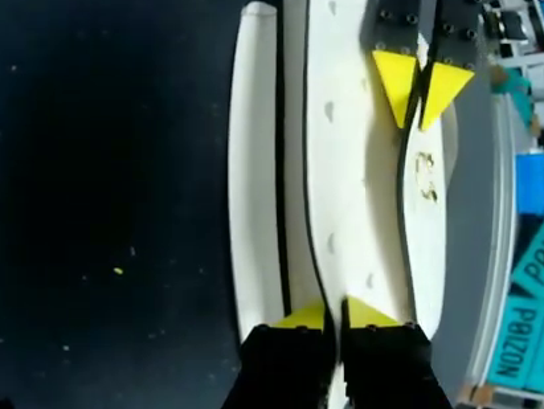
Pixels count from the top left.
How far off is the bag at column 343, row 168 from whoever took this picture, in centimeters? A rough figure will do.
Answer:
about 11 cm
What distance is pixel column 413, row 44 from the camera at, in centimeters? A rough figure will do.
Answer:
about 11 cm
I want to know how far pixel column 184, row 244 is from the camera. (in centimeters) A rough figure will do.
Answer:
about 12 cm
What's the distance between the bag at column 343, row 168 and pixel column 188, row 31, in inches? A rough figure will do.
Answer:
about 4 in
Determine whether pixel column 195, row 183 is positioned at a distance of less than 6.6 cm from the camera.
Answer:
no
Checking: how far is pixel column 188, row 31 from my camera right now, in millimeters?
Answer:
about 110 mm
